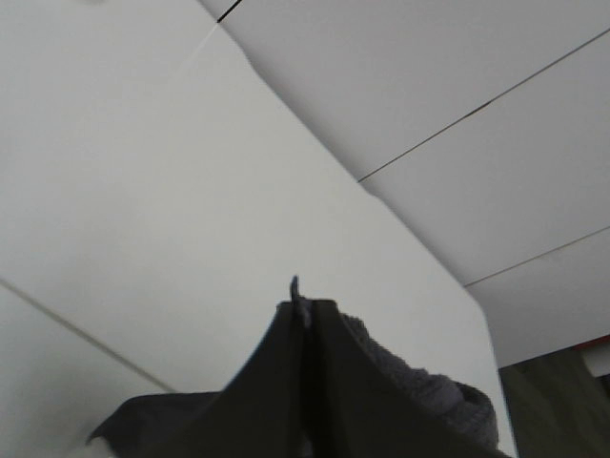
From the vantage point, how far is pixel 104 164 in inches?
18.13

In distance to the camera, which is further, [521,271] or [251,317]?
[521,271]

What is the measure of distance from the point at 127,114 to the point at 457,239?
0.787 m

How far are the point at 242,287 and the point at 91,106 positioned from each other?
0.246 meters

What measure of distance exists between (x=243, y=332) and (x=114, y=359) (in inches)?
5.77

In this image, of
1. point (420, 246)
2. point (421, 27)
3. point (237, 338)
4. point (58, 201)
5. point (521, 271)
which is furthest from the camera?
point (521, 271)

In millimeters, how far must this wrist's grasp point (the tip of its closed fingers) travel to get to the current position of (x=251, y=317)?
402

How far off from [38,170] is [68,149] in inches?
1.60

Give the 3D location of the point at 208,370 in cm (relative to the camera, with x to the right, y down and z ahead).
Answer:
(-8.6, 14.8, 43.1)

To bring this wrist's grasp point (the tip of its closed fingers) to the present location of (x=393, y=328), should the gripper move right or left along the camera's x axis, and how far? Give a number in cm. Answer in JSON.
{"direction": "right", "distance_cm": 14.1}

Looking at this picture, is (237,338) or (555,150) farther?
(555,150)

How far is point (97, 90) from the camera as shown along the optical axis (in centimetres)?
50.4

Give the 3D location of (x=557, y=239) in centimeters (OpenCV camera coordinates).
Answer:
(55.0, 6.8, 102.8)

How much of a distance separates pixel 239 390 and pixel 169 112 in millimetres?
545

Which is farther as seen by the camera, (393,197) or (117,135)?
(393,197)

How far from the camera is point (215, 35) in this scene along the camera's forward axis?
30.20 inches

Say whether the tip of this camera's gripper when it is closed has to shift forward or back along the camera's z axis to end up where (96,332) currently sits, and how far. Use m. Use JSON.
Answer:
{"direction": "forward", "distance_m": 0.250}

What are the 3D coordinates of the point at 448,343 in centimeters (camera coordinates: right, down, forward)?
(26.7, 24.7, 86.8)

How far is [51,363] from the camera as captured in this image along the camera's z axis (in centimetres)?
33.5

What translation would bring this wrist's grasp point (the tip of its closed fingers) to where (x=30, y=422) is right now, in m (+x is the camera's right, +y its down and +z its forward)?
(-0.176, 0.106, 0.185)

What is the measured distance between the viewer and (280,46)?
33.48 inches

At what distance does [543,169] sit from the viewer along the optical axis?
0.920 meters

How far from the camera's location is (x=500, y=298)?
117.0cm

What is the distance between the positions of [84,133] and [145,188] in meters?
0.077

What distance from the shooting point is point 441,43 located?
2.596ft

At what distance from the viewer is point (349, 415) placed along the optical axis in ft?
0.226

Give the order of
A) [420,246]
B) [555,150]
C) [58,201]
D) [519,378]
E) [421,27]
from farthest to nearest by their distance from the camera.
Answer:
[519,378] → [420,246] → [555,150] → [421,27] → [58,201]
